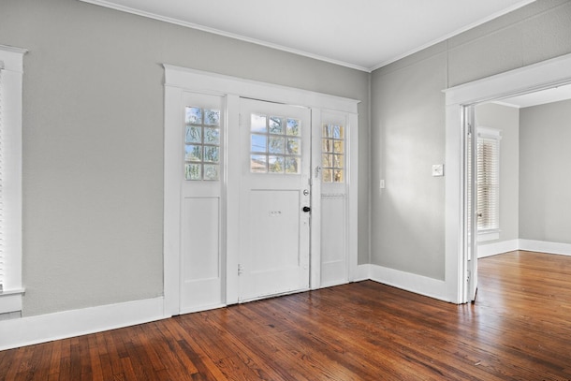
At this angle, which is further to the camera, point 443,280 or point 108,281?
point 443,280

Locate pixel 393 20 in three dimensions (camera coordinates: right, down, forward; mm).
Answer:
(1003, -1581, 3314)

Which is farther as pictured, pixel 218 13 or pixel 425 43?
pixel 425 43

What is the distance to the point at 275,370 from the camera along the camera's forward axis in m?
2.26

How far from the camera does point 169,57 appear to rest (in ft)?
10.6

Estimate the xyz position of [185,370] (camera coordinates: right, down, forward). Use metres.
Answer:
(-0.64, 1.15, 2.27)

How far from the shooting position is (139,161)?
309 centimetres

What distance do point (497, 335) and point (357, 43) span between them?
3.04 m

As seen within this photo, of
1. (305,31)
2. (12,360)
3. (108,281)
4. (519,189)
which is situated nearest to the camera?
(12,360)

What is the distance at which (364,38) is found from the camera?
3.72 m

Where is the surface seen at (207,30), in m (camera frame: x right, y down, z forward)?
(-0.75, -1.54, 3.42)

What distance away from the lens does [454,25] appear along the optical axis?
345 cm

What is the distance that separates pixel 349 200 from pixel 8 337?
351 centimetres

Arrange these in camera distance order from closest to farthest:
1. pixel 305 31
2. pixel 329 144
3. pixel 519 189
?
1. pixel 305 31
2. pixel 329 144
3. pixel 519 189

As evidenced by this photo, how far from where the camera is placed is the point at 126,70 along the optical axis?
9.98 feet

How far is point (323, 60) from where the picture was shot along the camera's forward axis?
4189 millimetres

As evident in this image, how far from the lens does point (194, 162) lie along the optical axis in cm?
337

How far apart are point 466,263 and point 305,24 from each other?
2.85 m

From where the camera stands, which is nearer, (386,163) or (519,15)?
(519,15)

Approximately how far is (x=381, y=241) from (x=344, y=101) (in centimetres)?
179

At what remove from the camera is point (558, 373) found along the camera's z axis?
220 centimetres

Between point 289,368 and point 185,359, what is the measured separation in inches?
28.4

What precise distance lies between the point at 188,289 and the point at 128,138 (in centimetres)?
148
